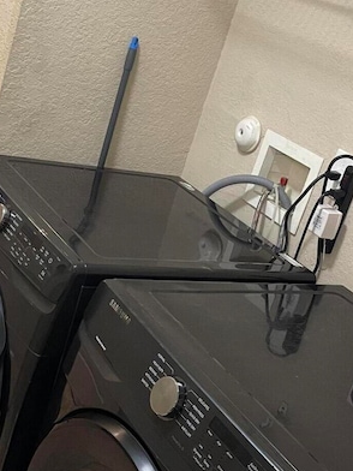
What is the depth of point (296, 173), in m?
1.769
